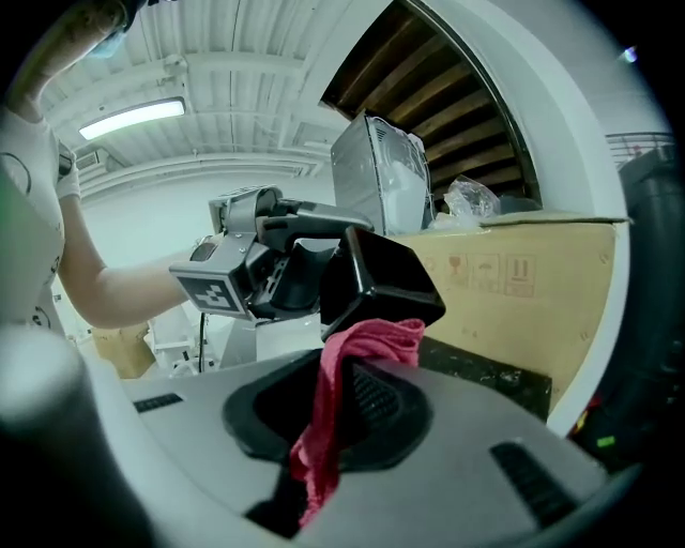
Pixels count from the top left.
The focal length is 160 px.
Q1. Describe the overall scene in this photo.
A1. A fisheye view shows an indoor workspace with a white ceiling, a long light fixture and a person's arm on the left. A grey and black mechanical gripper is in the middle, near a glossy black object and a piece of pinkish-red fabric draped over a grey surface with a dark recess. A cardboard box and a slatted brown opening are on the right.

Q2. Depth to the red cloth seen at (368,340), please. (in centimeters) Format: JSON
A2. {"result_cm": 10.1}

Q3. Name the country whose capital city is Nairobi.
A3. Nairobi is the capital of Kenya.

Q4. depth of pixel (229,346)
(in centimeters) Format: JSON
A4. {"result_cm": 38.9}

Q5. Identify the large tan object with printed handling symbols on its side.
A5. It is a cardboard box.

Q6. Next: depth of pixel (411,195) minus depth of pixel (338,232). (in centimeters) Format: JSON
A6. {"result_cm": 67.7}

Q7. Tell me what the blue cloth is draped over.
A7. The cloth is pinkish-red, not blue; it hangs over a grey surface with a dark recess.

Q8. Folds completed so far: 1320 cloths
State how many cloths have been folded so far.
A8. So far, 1320 cloths have been folded.

